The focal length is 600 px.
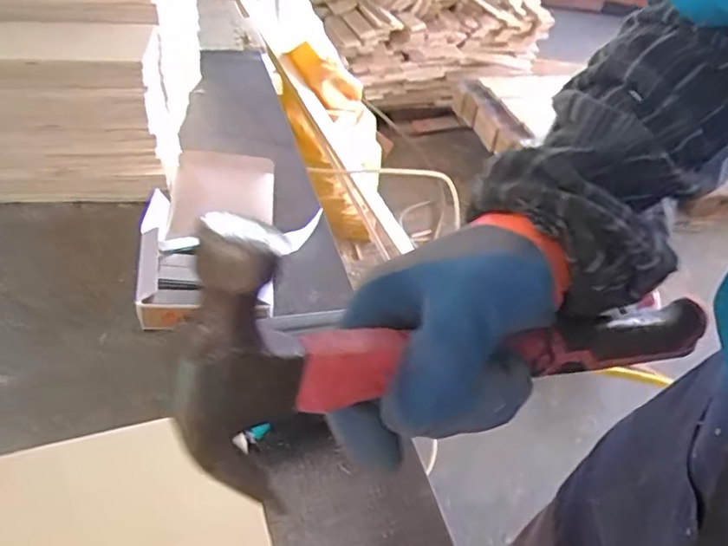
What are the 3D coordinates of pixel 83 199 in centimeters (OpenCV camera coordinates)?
(-33.9, -8.9, 72.2)

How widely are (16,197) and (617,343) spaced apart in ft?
2.246

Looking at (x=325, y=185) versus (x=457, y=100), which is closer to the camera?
(x=325, y=185)

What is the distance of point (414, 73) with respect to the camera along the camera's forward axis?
2514 millimetres

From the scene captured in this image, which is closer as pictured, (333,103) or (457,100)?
(333,103)

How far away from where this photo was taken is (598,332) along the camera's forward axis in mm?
325

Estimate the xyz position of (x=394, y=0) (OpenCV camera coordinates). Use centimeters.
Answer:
(13.3, -117.7, 257.8)

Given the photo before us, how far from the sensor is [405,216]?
6.780 ft

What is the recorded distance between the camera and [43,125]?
2.199 ft

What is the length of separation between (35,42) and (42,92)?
0.464 feet

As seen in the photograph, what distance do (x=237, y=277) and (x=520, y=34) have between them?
274.3 centimetres

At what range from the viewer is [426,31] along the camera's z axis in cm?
256.3

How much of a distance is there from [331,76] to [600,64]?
131.9cm

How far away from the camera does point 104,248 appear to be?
658 mm

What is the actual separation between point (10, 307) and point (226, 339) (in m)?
0.487

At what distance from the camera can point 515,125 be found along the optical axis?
2216 millimetres

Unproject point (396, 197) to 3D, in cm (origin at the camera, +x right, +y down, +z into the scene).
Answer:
(11.3, -26.3, 207.4)

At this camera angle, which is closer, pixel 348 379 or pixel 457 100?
pixel 348 379

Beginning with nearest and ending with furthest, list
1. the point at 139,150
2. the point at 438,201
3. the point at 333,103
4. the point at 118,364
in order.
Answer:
the point at 118,364
the point at 139,150
the point at 333,103
the point at 438,201

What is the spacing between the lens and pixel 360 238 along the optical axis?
192.5cm

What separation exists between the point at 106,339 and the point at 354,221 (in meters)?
1.371

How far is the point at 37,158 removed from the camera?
690mm

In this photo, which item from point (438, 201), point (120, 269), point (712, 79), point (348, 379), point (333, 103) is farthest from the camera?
point (438, 201)
